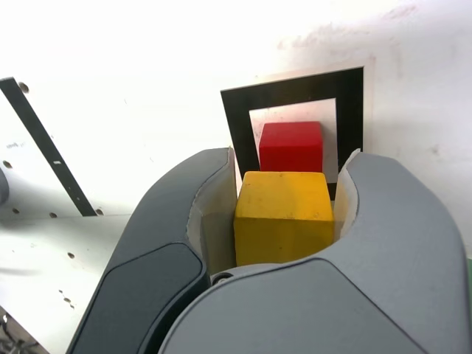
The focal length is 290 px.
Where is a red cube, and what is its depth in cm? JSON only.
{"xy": [290, 147], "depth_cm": 17.5}
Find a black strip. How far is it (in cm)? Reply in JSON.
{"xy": [12, 96], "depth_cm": 24.7}
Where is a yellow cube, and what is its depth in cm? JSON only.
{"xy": [284, 223], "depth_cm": 11.1}
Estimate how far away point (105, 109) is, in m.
0.237
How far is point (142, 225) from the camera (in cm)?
8.1
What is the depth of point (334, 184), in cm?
23.5
